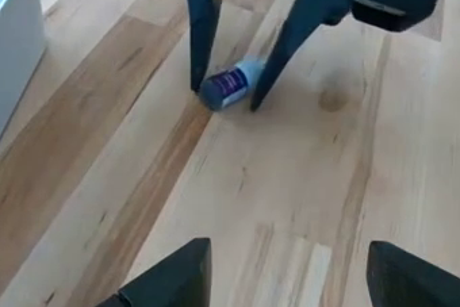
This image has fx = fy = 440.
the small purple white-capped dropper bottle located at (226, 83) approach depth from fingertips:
17 cm
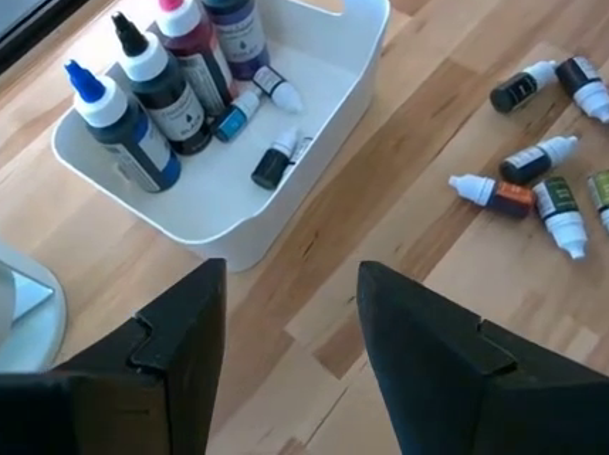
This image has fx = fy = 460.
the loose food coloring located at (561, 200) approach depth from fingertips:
16 cm
